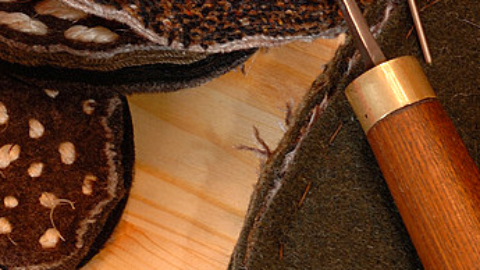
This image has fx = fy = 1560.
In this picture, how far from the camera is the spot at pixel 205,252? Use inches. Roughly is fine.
17 inches
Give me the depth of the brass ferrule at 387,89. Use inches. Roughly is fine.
15 inches
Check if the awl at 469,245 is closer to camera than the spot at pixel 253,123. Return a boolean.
true
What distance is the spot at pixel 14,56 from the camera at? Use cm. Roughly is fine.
42 centimetres
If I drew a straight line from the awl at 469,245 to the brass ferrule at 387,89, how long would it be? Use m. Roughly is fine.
0.04 metres
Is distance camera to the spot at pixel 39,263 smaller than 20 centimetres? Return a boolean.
false
